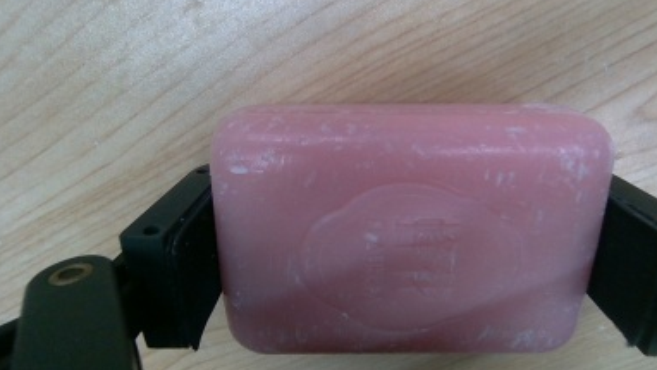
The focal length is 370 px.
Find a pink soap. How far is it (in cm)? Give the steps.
Location: (410, 214)
Edges: (217, 228), (599, 228)
Size in the image = 599 - 217 = 382 px
Physical size ~ 7.4 cm
Depth = focal length * physical size / size in the image = 370 * 7.4 / 382 = 7.2 cm
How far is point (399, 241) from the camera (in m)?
0.07
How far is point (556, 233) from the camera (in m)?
0.07
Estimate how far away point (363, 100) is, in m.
0.09
